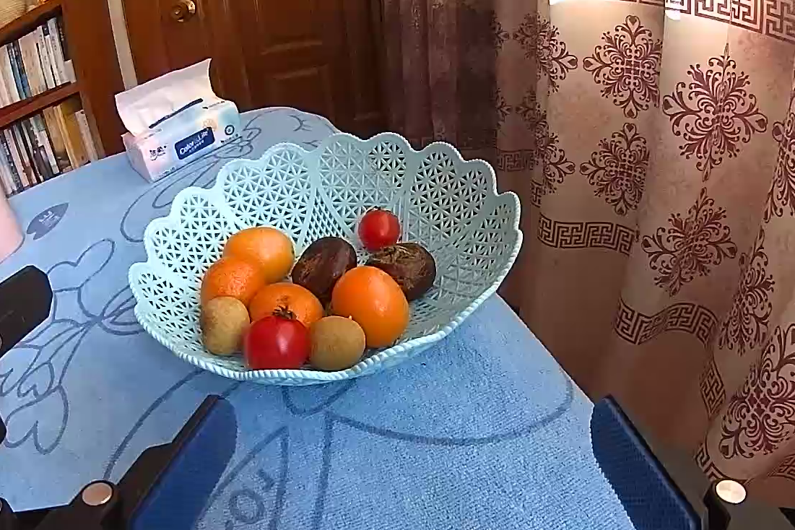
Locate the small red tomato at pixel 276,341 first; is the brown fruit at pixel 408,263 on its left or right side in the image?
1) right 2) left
1
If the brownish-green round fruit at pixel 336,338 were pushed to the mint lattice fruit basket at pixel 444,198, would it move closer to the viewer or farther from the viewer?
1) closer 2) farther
2
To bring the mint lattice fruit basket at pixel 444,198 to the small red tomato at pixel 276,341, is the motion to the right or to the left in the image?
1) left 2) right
1
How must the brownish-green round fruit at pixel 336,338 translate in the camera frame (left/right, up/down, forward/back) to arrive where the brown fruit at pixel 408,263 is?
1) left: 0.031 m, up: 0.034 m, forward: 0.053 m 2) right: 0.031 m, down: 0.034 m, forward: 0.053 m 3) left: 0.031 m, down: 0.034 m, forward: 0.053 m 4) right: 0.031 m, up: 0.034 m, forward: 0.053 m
4
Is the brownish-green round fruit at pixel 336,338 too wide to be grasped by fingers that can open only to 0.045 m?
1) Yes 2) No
2
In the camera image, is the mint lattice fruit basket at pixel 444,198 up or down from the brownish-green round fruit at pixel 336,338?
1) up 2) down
1
